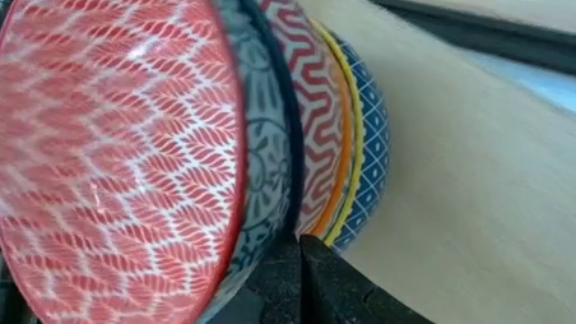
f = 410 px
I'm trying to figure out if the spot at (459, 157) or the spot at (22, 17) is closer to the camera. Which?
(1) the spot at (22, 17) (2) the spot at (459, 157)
1
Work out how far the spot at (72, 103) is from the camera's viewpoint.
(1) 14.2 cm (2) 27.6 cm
1
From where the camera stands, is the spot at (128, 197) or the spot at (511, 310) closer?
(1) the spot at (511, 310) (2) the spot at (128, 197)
2
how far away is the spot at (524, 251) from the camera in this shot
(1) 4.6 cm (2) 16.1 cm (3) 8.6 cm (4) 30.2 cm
2
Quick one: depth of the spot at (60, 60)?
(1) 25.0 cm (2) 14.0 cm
2
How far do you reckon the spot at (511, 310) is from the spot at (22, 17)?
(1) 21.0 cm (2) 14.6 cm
1
